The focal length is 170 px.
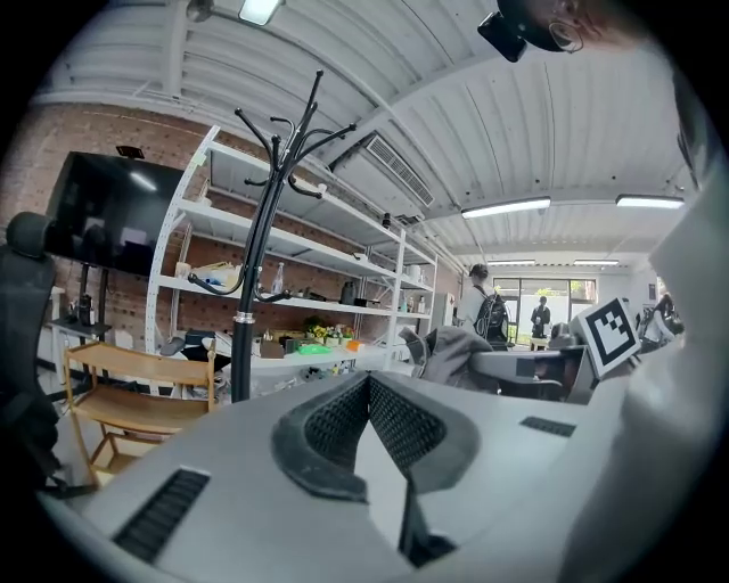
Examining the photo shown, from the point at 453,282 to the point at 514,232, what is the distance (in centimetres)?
249.1

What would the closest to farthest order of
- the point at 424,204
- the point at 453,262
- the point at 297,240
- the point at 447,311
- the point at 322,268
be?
the point at 297,240
the point at 322,268
the point at 424,204
the point at 447,311
the point at 453,262

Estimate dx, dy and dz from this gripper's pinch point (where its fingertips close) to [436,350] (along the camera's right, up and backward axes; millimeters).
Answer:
(79, -21, -83)

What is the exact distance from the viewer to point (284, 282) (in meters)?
1.647

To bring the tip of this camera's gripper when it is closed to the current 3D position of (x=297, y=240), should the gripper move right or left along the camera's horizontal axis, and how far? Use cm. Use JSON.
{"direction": "left", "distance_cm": 46.3}

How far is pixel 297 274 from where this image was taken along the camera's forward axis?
1743 mm

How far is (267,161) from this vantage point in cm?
141.0

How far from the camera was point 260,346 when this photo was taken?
1005 millimetres

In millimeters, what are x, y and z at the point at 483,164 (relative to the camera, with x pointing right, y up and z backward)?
(1430, 1508, -1557)

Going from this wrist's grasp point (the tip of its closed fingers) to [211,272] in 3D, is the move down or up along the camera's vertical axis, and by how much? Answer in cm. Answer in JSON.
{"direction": "up", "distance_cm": 16.1}

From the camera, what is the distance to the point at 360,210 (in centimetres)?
233.7

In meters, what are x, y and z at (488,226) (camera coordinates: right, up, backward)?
(2.393, 1.230, -2.816)

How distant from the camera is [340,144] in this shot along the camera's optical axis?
1.512m

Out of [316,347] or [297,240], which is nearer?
[297,240]

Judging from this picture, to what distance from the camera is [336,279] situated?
208.7 cm

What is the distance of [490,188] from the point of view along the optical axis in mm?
1898

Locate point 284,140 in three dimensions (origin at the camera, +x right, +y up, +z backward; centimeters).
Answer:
(-85.2, 157.3, -137.8)

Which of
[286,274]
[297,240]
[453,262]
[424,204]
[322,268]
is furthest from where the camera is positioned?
[453,262]

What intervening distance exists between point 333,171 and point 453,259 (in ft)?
11.336

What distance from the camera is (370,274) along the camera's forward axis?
2028mm

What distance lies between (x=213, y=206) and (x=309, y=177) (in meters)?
1.106

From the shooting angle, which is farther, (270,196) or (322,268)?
(322,268)

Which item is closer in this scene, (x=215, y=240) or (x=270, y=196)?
(x=270, y=196)

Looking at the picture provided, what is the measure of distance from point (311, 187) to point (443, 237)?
3.483 meters

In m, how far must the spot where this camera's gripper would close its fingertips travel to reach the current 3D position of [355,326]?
2.166

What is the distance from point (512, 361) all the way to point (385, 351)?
1.709m

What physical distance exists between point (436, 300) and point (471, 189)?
2064 mm
